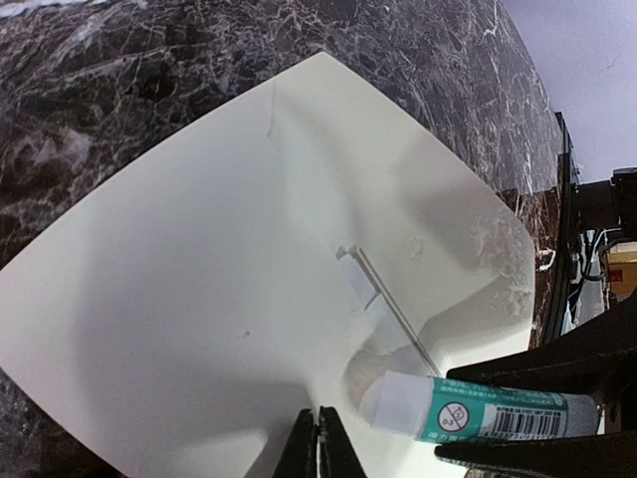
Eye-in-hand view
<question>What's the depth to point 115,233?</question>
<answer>Close to 7.0 cm.</answer>
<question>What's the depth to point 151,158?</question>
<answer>Close to 7.7 cm.</answer>
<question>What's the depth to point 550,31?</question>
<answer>Close to 36.4 cm.</answer>
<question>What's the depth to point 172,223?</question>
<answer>Close to 7.9 cm.</answer>
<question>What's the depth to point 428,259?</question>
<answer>Close to 12.3 cm.</answer>
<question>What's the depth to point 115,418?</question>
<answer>Close to 6.4 cm.</answer>
